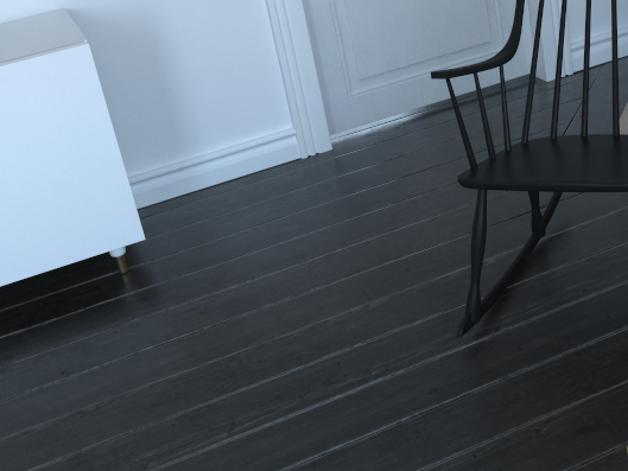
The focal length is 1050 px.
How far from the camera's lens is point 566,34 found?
4007mm

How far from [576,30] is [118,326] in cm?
218

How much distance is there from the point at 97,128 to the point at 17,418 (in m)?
0.82

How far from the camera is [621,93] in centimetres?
380

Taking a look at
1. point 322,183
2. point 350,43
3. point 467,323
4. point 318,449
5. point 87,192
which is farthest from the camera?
point 350,43

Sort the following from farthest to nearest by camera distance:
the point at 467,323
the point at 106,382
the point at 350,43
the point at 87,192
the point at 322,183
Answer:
1. the point at 350,43
2. the point at 322,183
3. the point at 87,192
4. the point at 106,382
5. the point at 467,323

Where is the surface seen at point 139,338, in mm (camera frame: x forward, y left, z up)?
(2893, 464, -274)

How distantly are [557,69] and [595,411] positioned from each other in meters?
0.96

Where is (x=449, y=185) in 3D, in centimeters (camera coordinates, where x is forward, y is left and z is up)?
(337, -44, 16)

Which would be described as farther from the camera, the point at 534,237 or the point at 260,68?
the point at 260,68

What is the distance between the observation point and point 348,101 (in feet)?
12.8

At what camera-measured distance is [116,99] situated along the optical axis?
11.7ft

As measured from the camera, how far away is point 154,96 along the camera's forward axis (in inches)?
142

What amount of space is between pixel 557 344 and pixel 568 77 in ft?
6.17

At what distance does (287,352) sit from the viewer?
2.68 metres

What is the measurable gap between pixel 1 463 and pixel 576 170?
1481 mm

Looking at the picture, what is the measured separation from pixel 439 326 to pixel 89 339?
97 cm

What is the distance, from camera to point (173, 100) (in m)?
3.62

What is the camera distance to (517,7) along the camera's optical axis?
8.80ft

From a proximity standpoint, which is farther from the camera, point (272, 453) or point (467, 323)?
point (467, 323)

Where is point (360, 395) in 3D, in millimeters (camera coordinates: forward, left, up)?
(2447, -109, -368)

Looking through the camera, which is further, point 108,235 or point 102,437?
point 108,235

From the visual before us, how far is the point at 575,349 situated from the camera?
243 centimetres
